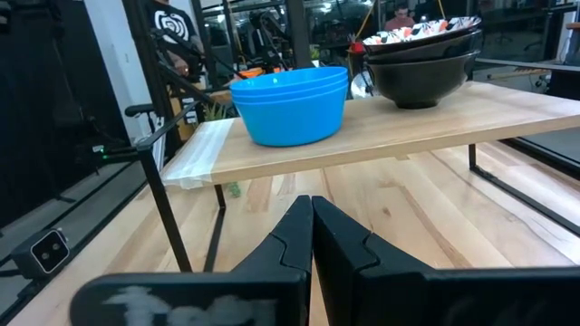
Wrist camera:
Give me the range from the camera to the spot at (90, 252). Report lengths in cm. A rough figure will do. 42 cm
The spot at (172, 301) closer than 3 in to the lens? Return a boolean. true
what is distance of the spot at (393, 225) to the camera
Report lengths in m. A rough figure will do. 0.39 m
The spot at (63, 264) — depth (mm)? 396 mm
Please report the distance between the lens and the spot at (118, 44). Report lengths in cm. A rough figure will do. 315 cm
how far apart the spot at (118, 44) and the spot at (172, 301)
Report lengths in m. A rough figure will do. 3.85 m
